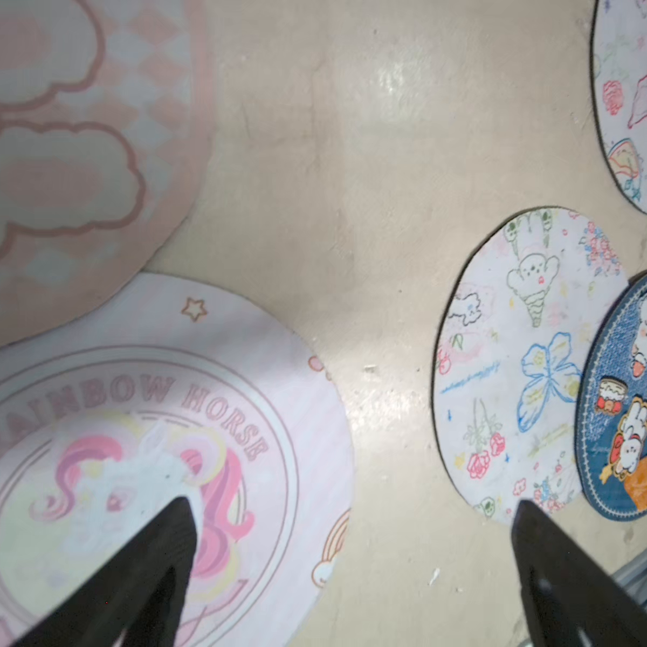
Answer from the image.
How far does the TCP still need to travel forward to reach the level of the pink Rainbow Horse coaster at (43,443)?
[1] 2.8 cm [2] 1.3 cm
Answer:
1
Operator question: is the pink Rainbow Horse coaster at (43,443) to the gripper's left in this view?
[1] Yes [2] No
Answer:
1
